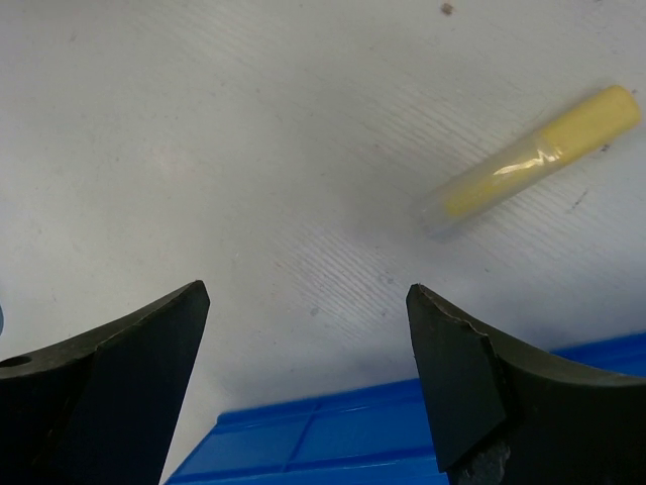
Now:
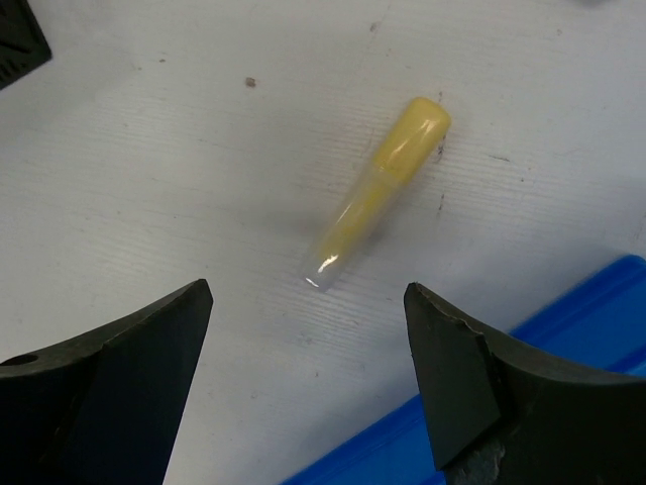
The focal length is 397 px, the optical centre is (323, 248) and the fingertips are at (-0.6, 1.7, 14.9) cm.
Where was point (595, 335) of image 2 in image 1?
out of view
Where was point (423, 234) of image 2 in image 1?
[548, 222]
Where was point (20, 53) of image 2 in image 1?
out of view
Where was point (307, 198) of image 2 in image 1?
[450, 145]
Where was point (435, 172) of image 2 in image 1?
[589, 167]
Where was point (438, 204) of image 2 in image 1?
[577, 199]
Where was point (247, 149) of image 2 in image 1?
[414, 75]
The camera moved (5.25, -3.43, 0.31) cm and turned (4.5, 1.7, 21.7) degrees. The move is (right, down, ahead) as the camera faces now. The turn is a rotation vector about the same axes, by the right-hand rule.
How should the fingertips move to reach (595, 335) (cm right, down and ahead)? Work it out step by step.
Match in image 1: out of view, so can't triangulate
Estimated depth ≈ 17.3 cm
Right of the camera ≈ 12.0 cm
Down from the camera ≈ 3.9 cm
Offset = (right, down, depth) − fingertips = (12.0, 3.9, 17.3) − (-0.6, 1.7, 14.9) = (12.6, 2.2, 2.4) cm
Between the fingers? no
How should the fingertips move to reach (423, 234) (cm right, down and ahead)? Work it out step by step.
Match in image 1: (548, 222)
Lens distortion: small
With the camera's turn undone = (548, 222) rotated by (-4.5, -1.7, -21.7) degrees = (512, 176)
Parallax in x = 512 − 423 = 89 px
Pixels from centre = 512 − 323 = 189 px
Depth = (focal length × move right − pixels from centre × move ahead) / parallax = (397 × 5.25 − 189 × 0.31) / 89 = (2084.25 − 58.59) / 89 = 2025.66 / 89 = 22.8 cm
Right of the camera = (x − centre x) × depth / focal length = (423 − 323) × 22.8 / 397 = 5.7 cm
Down from the camera = (y − centre y) × depth / focal length = (234 − 248) × 22.8 / 397 = -0.8 cm
Offset = (right, down, depth) − fingertips = (5.7, -0.8, 22.8) − (-0.6, 1.7, 14.9) = (6.3, -2.5, 7.9) cm
Between the fingers? no
